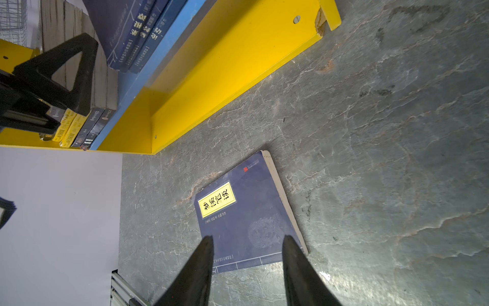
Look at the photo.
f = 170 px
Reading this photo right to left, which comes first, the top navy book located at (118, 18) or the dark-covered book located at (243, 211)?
the dark-covered book
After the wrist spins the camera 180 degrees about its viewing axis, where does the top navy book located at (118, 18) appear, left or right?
right
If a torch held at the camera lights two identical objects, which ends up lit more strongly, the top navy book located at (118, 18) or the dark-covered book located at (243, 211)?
the top navy book
